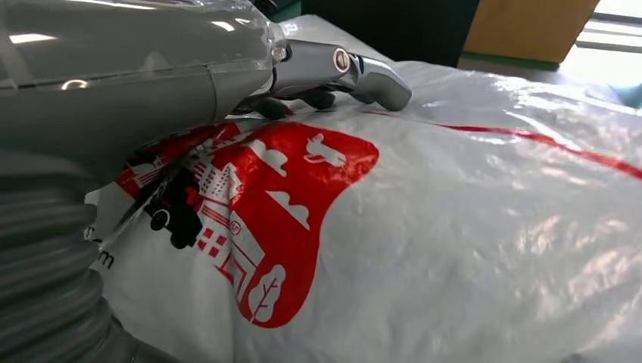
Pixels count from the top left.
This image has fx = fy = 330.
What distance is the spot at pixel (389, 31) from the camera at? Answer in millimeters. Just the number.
273
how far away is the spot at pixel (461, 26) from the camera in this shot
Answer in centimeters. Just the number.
25.7
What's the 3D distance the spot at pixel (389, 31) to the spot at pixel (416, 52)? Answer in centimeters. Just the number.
3.0
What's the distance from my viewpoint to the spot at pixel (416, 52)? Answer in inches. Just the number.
11.0
